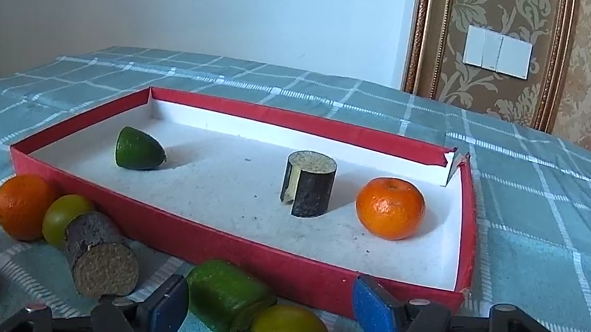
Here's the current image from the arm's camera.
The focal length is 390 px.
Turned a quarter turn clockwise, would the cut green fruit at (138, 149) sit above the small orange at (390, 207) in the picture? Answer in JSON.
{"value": "yes"}
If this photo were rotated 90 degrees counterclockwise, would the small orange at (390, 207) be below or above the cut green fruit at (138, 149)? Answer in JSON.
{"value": "above"}
